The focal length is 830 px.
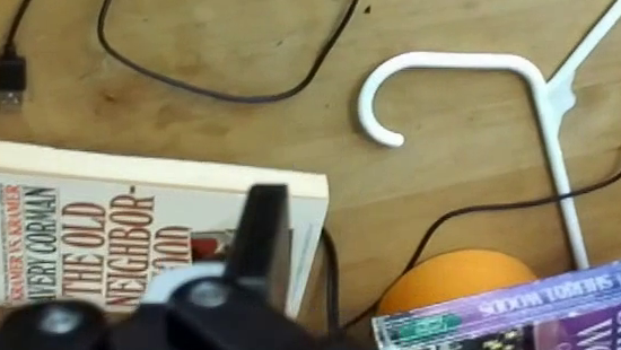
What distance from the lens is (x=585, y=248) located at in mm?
533

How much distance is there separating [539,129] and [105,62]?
0.248 meters

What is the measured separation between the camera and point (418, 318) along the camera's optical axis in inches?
18.43

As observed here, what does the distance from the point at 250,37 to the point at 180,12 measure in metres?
0.038

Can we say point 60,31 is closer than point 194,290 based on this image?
No

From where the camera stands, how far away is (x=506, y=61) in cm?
44.9

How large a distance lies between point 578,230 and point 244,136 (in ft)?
0.729

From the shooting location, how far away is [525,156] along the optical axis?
1.613 feet

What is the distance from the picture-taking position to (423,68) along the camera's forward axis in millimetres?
453

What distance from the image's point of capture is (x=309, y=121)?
46.4cm

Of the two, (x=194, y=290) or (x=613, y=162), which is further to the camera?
(x=613, y=162)

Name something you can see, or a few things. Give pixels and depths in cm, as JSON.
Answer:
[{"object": "white book", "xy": [76, 225], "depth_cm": 45.3}]

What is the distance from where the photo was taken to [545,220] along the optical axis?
51.9 cm

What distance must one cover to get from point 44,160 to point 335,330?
0.219 meters

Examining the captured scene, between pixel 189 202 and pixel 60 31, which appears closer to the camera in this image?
pixel 60 31

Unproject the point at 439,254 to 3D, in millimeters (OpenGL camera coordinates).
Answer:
(82, -50, -524)

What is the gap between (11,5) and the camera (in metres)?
0.412

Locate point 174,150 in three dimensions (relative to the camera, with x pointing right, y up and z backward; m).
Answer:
(-0.075, 0.014, -0.466)
